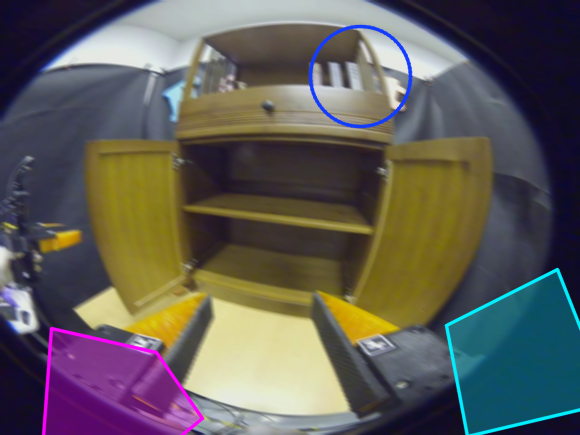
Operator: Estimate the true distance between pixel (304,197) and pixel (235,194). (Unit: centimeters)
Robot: 28.3
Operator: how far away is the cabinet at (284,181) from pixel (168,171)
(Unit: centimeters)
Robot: 46.9
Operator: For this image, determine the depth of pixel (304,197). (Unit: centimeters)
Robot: 79.7
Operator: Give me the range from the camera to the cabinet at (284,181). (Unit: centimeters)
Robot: 79.1
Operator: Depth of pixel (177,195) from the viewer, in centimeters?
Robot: 48.3
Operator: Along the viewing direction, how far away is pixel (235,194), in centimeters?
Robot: 77.2
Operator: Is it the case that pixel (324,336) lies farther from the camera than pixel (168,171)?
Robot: no
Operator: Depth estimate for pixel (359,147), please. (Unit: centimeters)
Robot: 42.2
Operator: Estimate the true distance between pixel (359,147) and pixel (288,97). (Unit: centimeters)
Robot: 21.6
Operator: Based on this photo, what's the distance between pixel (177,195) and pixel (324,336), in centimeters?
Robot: 53.7
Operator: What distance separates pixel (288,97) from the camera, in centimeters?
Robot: 37.7
